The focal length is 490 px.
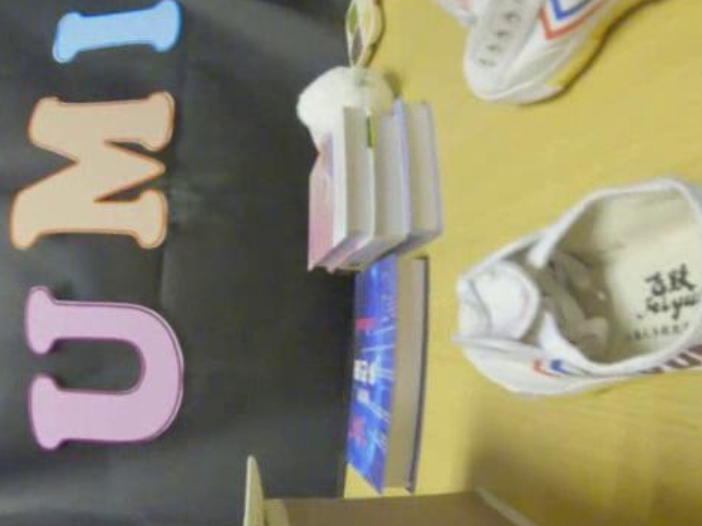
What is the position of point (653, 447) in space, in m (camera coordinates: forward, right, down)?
(0.185, 0.150, 0.087)

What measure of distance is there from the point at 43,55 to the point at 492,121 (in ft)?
3.306

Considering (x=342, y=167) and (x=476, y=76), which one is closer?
(x=476, y=76)

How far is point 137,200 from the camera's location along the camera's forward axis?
84.9cm

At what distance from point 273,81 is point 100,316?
0.636 metres

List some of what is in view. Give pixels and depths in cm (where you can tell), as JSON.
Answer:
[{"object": "blue book", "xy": [388, 374], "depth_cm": 49.3}, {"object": "storage box lid", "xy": [255, 498]}]

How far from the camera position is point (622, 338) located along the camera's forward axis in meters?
0.210

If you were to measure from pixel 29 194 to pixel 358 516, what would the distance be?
0.907 meters

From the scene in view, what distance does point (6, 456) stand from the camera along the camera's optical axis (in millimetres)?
709

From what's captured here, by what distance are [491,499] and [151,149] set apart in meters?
0.867

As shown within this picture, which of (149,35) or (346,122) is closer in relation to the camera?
(346,122)

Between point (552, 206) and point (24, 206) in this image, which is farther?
point (24, 206)

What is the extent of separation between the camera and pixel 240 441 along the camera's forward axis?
808 mm

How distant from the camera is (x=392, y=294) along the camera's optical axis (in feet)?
1.654

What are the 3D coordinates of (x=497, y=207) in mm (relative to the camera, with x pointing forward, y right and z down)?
(382, 118, -54)

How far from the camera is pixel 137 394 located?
789 mm

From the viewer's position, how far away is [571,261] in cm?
23.6

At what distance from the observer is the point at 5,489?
693mm
